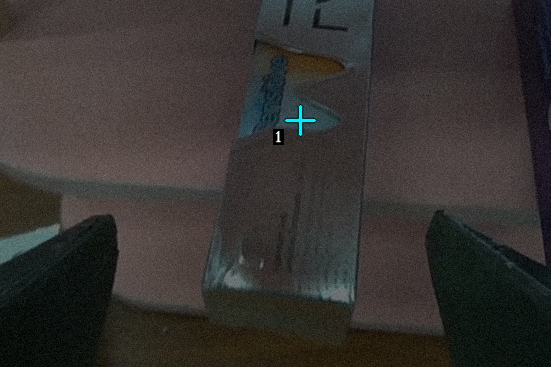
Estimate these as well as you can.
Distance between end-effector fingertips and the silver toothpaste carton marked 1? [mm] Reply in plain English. The distance from the fingertips to the silver toothpaste carton marked 1 is 66 mm.
